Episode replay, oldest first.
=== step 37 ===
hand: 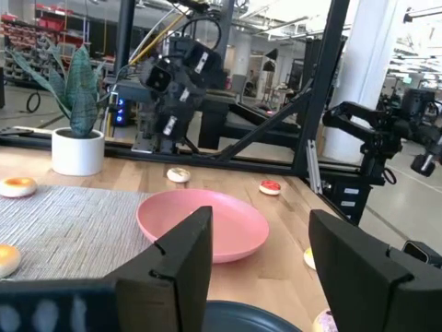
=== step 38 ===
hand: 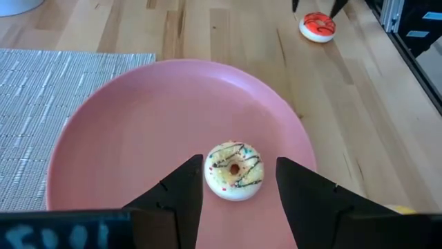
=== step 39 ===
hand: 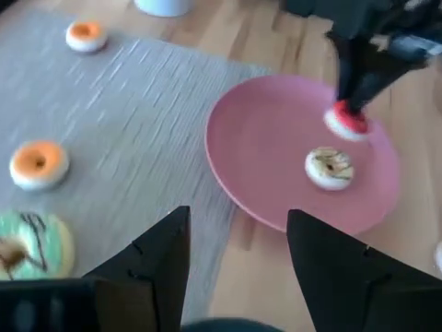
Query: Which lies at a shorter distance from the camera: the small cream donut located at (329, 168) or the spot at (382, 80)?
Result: The spot at (382, 80) sits closer.
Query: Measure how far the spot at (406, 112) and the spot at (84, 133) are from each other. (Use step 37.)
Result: 28.0 inches or so.
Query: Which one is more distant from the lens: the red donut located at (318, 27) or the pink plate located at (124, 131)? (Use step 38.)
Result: The red donut is more distant.
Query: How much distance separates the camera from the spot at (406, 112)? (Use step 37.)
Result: I'd say 26.8 inches.
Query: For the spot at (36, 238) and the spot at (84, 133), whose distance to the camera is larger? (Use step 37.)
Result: The spot at (84, 133) is deeper.
